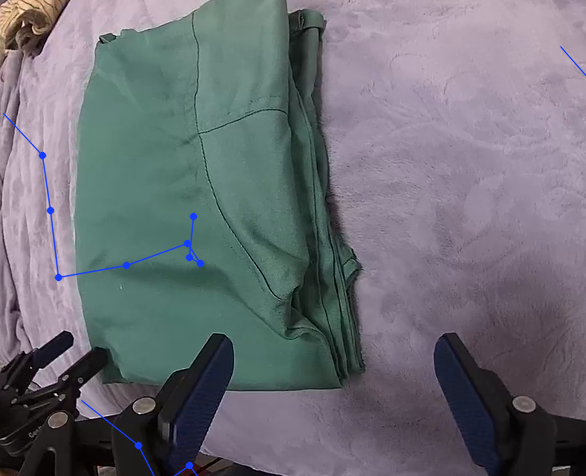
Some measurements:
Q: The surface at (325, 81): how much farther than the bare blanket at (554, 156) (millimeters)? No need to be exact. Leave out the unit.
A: 68
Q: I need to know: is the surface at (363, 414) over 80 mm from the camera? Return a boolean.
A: True
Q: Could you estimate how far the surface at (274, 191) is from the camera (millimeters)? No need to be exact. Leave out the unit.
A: 166
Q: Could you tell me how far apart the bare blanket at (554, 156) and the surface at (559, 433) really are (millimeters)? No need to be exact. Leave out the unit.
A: 141
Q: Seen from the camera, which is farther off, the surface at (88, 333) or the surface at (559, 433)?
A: surface at (88, 333)
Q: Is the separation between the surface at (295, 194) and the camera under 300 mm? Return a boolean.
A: True
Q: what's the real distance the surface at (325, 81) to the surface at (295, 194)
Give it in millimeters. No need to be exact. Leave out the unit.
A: 87
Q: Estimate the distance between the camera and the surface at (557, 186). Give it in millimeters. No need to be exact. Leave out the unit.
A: 127
